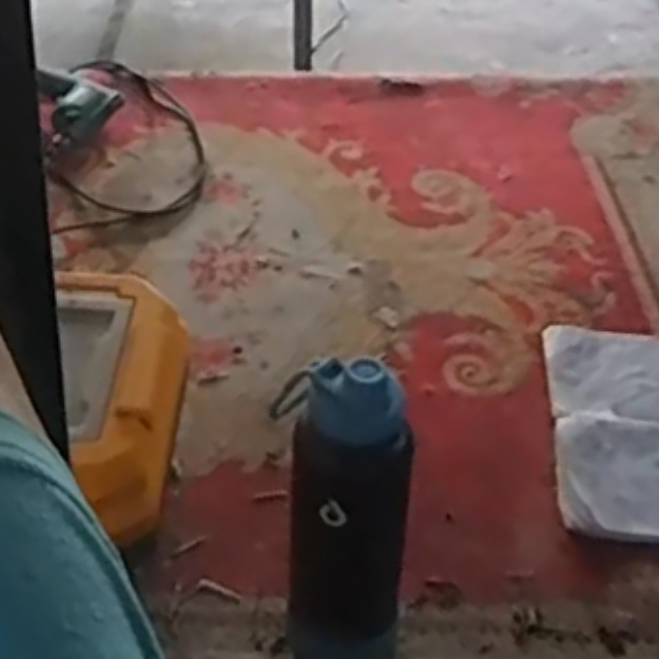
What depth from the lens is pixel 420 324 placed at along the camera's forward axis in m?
1.303

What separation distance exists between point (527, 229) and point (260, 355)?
42.2cm

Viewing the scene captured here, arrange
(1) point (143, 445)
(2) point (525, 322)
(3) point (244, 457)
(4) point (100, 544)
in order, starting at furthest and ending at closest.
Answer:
(2) point (525, 322) > (3) point (244, 457) > (1) point (143, 445) > (4) point (100, 544)

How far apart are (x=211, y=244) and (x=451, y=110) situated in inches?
19.51

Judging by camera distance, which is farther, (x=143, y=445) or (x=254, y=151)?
(x=254, y=151)

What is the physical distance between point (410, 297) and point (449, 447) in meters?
0.248

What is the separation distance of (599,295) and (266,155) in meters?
0.511

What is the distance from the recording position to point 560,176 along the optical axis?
1564 millimetres

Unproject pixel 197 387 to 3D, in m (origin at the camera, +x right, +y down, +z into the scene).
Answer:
(-0.143, 0.062, 1.201)

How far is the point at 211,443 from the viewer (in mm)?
1143

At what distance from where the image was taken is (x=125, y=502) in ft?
2.534

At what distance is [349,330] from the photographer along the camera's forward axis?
1284 mm

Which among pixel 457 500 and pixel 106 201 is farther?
pixel 106 201

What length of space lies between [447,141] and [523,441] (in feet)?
1.980

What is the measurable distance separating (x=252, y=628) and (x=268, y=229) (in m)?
0.603

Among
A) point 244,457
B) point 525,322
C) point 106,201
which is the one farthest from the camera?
point 106,201

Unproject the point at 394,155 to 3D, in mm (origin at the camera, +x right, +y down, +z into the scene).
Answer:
(92, -249, 1586)

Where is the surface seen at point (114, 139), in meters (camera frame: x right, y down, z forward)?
(-0.315, -0.279, 1.585)

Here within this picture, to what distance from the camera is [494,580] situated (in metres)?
1.038

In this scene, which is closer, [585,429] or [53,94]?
[585,429]

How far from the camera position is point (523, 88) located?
173.8 cm

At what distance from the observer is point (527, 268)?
138.7cm

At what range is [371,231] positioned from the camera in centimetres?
144.4
